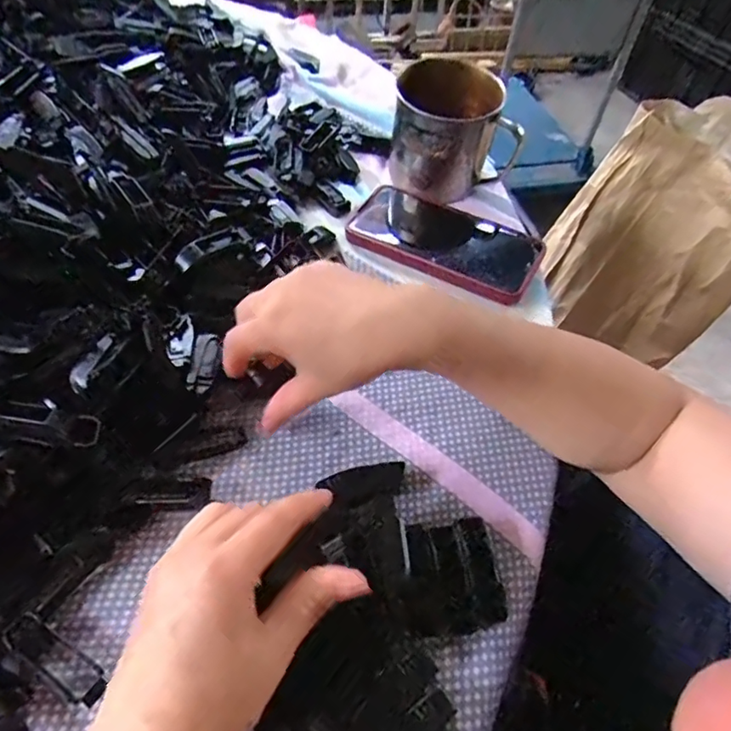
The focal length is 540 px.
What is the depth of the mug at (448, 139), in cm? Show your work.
Edge pixels: (450, 57), (450, 203)
Actual size across the view ≈ 13.2 cm
Apparent size = 203 - 57 = 146 px
Distance from the camera = focal length * actual size / apparent size = 540 * 13.2 / 146 = 48.8 cm
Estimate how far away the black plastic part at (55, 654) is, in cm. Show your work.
Edge pixels: (11, 625), (99, 698)
Actual size across the view ≈ 5.5 cm
Apparent size = sqrt((99 - 11)^2 + (698 - 625)^2) = 114 px
Distance from the camera = focal length * actual size / apparent size = 540 * 5.5 / 114 = 26.1 cm
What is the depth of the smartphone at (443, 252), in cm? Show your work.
Edge pixels: (356, 210), (533, 276)
Actual size across the view ≈ 15.8 cm
Apparent size = sqrt((533 - 356)^2 + (276 - 210)^2) = 189 px
Distance from the camera = focal length * actual size / apparent size = 540 * 15.8 / 189 = 45.1 cm
